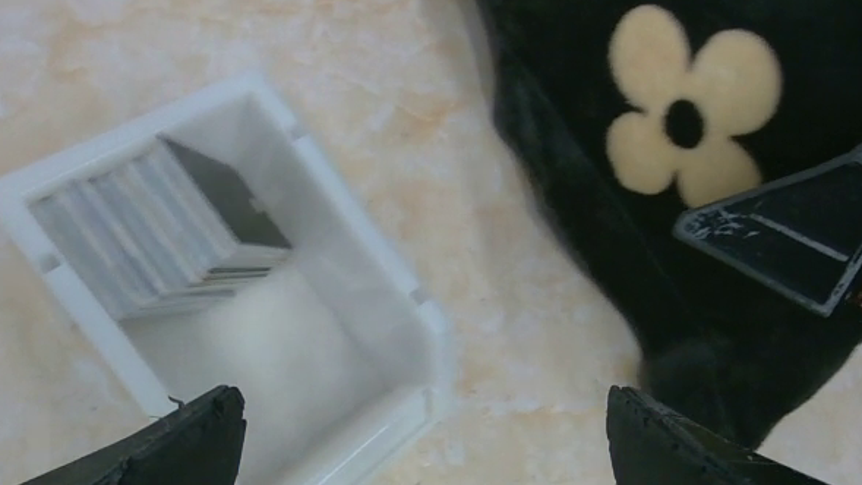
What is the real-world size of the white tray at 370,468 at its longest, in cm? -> around 17.9 centimeters
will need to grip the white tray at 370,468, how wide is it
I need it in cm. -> around 11.8 centimeters
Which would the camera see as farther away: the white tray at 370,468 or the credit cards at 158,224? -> the white tray
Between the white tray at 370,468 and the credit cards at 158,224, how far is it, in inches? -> around 5.5 inches
